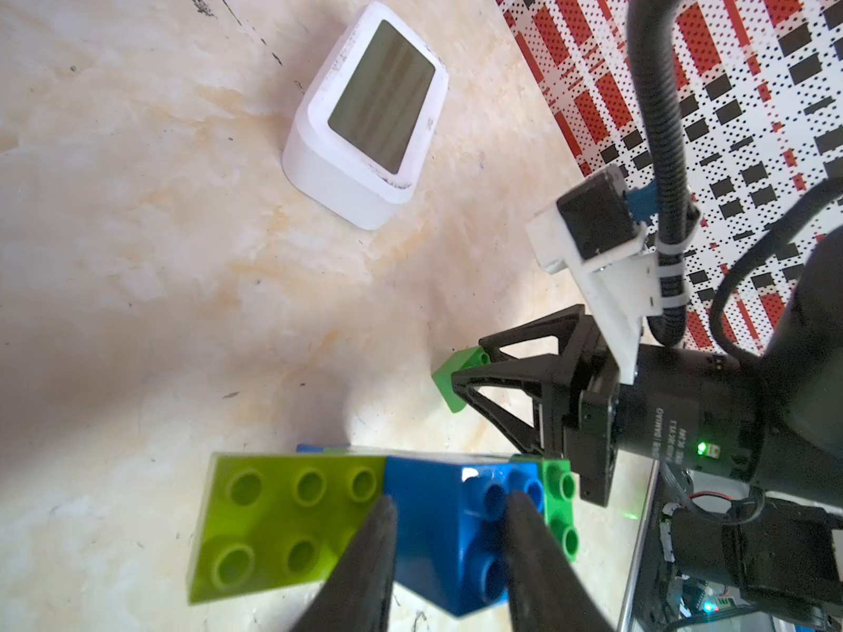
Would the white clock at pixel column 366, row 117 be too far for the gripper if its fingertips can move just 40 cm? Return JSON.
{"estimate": false}

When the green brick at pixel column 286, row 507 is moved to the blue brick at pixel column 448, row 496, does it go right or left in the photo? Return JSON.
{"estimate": "right"}

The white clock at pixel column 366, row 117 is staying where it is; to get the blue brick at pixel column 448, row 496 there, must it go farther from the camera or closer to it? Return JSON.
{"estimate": "farther"}

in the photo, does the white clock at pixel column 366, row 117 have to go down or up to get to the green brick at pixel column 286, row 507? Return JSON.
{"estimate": "down"}

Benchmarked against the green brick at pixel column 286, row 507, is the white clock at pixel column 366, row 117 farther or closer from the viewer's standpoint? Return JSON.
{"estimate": "farther"}

